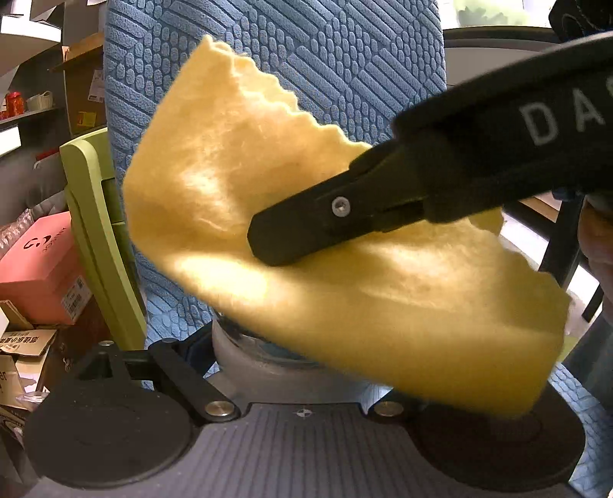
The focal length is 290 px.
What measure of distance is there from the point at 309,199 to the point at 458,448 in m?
0.07

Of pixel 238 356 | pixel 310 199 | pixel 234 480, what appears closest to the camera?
pixel 234 480

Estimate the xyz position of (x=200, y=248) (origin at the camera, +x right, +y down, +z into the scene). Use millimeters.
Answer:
(-35, -3, 93)

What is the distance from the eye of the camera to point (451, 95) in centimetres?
4.5

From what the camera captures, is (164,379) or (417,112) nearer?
(417,112)

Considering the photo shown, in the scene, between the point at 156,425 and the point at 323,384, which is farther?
the point at 323,384

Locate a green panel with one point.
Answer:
(96, 215)

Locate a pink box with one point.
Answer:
(38, 268)

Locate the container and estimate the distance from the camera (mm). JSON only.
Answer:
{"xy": [261, 360], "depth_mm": 91}

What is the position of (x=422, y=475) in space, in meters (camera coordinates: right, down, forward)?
(0.022, 0.041, 0.039)

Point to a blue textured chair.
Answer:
(345, 58)

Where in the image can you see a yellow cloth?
[307,276]

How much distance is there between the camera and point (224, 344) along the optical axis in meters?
0.10

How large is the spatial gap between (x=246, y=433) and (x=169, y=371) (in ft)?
0.12

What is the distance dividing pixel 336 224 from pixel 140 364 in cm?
8.1

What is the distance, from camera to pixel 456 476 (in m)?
0.04

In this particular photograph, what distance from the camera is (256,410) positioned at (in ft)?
0.21

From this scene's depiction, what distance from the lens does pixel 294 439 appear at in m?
0.05

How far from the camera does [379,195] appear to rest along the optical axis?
0.200ft

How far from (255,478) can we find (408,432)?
36 mm

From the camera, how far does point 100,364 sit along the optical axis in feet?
0.25

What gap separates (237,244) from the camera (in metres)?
0.09
